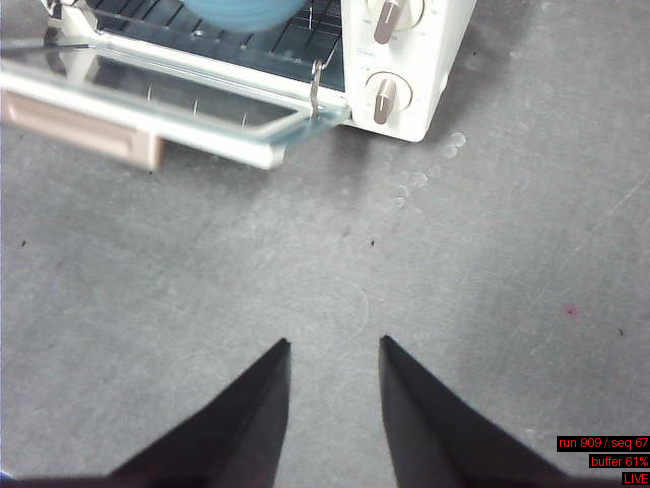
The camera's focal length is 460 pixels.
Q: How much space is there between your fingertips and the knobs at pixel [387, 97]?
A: approximately 255 mm
